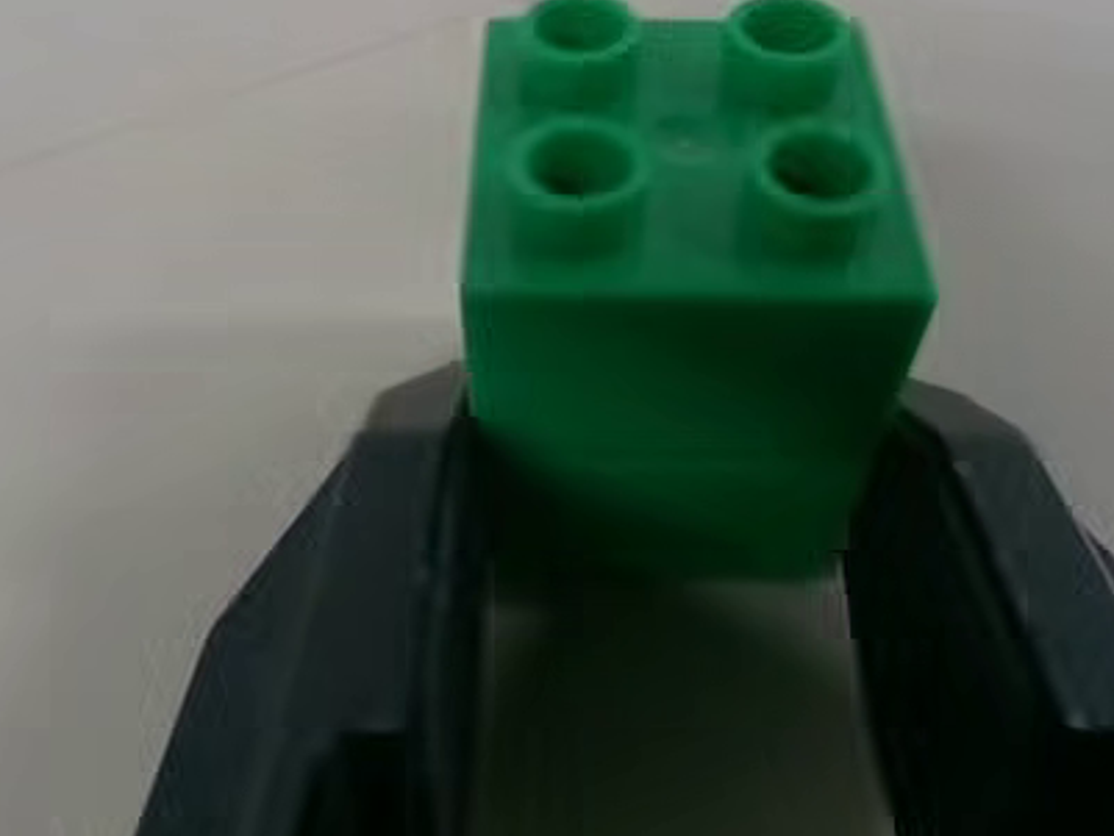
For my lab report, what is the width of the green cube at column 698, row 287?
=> 3.0 cm
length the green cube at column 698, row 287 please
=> 4.4 cm
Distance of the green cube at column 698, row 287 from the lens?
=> 6.9 cm
